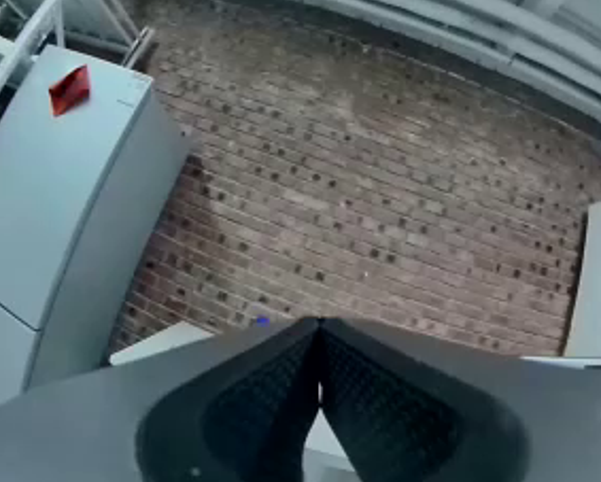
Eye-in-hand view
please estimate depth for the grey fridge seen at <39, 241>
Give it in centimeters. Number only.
82.0

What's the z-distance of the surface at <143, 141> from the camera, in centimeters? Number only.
98.5

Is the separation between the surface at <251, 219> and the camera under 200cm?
Yes

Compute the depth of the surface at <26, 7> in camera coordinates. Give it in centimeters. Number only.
114.4

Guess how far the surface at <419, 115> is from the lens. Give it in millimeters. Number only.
1481

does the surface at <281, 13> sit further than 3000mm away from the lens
No

